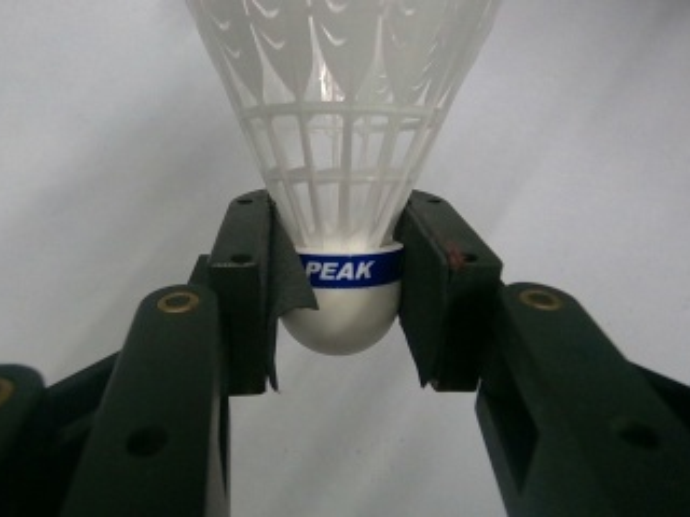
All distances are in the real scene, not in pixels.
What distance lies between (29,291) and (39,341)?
0.02m

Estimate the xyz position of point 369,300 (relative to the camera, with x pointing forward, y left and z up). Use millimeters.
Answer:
(98, -5, -9)

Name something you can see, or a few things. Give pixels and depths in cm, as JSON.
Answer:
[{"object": "plastic shuttlecock", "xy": [343, 162], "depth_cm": 8.7}]

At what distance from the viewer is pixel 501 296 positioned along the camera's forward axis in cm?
8.2

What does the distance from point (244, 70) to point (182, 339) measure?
49 mm

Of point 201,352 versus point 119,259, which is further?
point 119,259

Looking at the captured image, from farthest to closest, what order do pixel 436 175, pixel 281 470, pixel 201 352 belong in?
pixel 436 175 > pixel 281 470 > pixel 201 352

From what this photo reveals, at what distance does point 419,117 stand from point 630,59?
315 mm

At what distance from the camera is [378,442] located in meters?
0.19

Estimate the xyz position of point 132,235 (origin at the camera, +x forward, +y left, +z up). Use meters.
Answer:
(0.179, 0.084, 0.009)

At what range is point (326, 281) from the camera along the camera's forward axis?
0.312 ft

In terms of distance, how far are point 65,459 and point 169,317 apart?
2.3 cm

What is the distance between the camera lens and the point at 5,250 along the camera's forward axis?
15.5cm

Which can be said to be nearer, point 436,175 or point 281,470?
point 281,470

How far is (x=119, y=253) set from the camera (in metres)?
0.17

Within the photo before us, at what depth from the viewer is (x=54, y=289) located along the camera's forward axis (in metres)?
0.16

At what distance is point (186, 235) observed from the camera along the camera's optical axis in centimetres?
19.0

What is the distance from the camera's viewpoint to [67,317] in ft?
0.51
